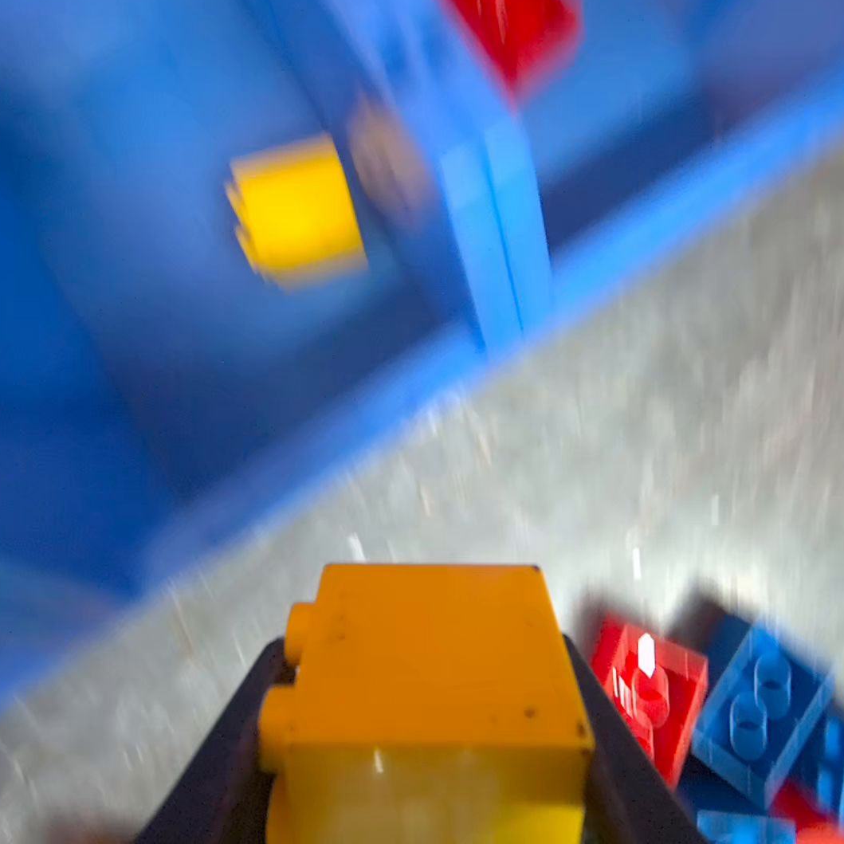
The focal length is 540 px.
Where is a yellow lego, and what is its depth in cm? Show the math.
Pixel: (424, 736)
Opposite edges: (264, 704), (582, 704)
Size in pixels = 582 - 264 = 318 px
Physical size: about 4.3 cm
Depth = focal length * physical size / size in pixels = 540 * 4.3 / 318 = 7.3 cm
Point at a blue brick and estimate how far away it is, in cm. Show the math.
Pixel: (769, 696)
Opposite edges: (721, 776), (797, 653)
Size in pixels = sqrt((797 - 721)^2 + (776 - 653)^2) = 145 px
Physical size: about 4.9 cm
Depth = focal length * physical size / size in pixels = 540 * 4.9 / 145 = 18.2 cm
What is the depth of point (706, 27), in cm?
22.3
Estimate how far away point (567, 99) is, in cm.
23.3
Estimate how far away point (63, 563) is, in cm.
14.1
